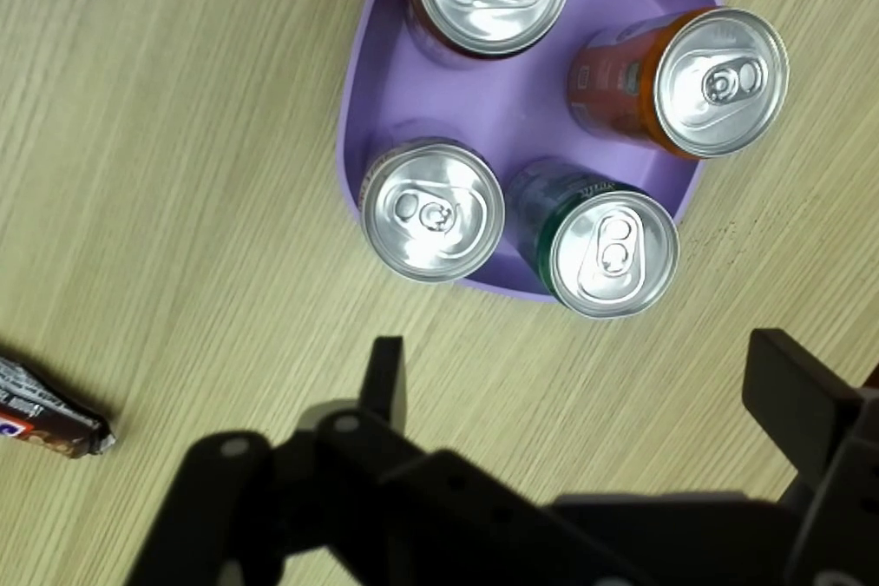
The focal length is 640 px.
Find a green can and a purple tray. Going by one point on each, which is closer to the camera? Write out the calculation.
Green can: at (592, 229), depth ≈ 25.0 cm
Purple tray: at (461, 99), depth ≈ 33.2 cm
Depths: 25.0 < 33.2
Answer: green can
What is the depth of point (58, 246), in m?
0.333
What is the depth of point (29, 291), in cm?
33.8
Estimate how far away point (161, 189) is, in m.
0.330
